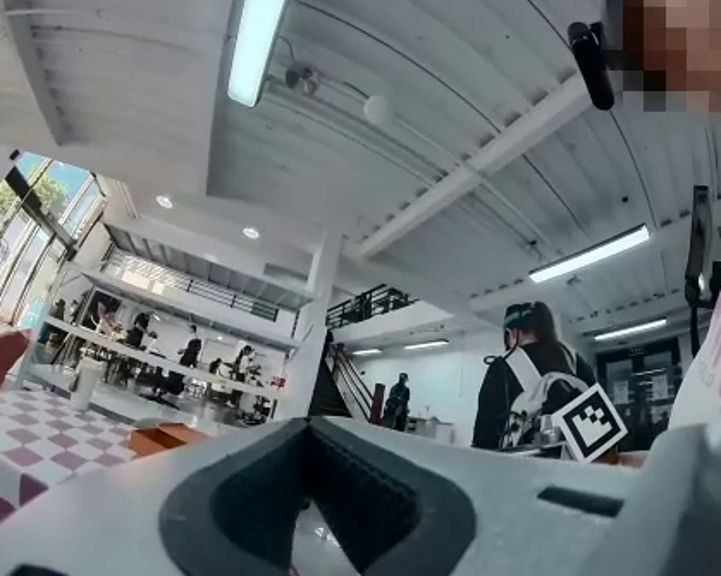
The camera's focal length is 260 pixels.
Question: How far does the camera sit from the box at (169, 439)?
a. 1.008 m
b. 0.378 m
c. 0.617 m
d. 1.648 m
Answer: c. 0.617 m

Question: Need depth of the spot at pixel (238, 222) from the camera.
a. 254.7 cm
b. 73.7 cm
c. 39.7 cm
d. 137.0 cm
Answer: a. 254.7 cm

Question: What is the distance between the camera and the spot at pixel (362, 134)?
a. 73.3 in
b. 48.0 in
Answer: a. 73.3 in

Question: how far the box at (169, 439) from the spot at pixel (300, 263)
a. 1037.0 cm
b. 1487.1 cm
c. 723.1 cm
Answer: c. 723.1 cm

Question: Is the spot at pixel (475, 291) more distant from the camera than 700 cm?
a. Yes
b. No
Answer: b. No

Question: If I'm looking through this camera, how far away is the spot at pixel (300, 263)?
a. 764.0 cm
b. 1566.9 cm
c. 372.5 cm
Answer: a. 764.0 cm

